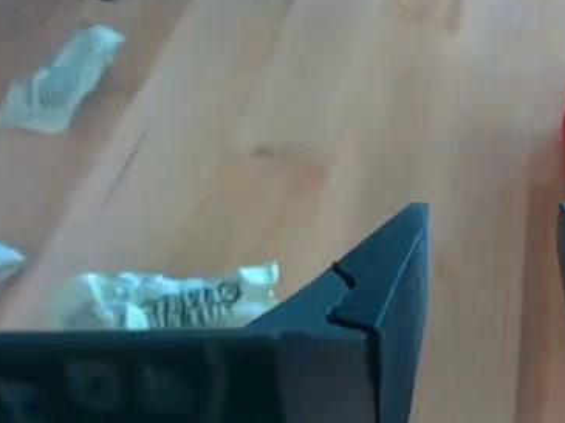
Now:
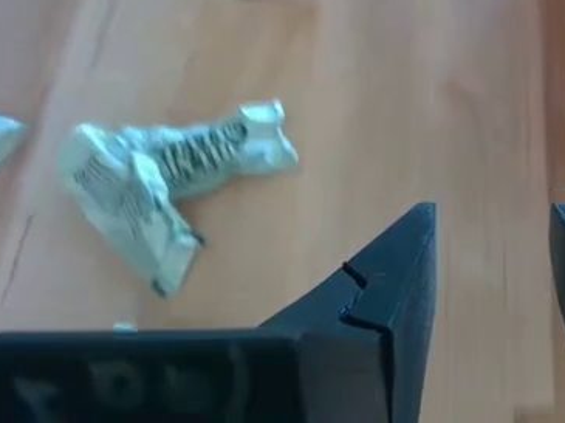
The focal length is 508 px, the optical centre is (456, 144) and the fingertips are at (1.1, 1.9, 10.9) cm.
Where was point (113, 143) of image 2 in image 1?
[110, 293]
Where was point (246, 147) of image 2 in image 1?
[237, 309]
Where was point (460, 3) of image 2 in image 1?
[457, 184]
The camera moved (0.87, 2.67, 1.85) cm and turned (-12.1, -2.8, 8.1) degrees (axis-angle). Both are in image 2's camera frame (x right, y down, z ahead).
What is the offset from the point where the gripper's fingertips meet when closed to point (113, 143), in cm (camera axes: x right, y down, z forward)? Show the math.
Match in image 1: (110, 293)
Lens distortion: small
Corrected for the turn = (110, 293) rotated by (12.1, 2.8, -8.1) degrees = (175, 221)
Disparity in y = 221 − 143 = 78 px
Pixels from centre = 221 − 144 = 77 px
Depth = (focal length × move down − pixels from centre × move ahead) / disparity = (508 × 2.67 − 77 × 1.85) / 78 = (1356.36 − 142.45) / 78 = 1213.91 / 78 = 15.6 cm
Right of the camera ≈ -10.7 cm
Down from the camera ≈ 0.0 cm
Offset = (right, down, depth) − fingertips = (-10.7, 0.0, 15.6) − (1.1, 1.9, 10.9) = (-11.8, -1.9, 4.7) cm
If I closed now, would that point be between the fingertips? no
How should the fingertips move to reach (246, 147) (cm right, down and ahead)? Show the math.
Match in image 1: (237, 309)
Lens distortion: small
Corrected for the turn = (237, 309) rotated by (12.1, 2.8, -8.1) degrees = (292, 220)
Disparity in y = 220 − 147 = 73 px
Pixels from centre = 220 − 144 = 76 px
Depth = (focal length × move down − pixels from centre × move ahead) / disparity = (508 × 2.67 − 76 × 1.85) / 73 = (1356.36 − 140.6) / 73 = 1215.76 / 73 = 16.7 cm
Right of the camera = (x − centre x) × depth / focal length = (246 − 456) × 16.7 / 508 = -6.9 cm
Down from the camera = (y − centre y) × depth / focal length = (147 − 144) × 16.7 / 508 = 0.1 cm
Offset = (right, down, depth) − fingertips = (-6.9, 0.1, 16.7) − (1.1, 1.9, 10.9) = (-8.0, -1.8, 5.8) cm
If I closed now, would that point be between the fingertips? no
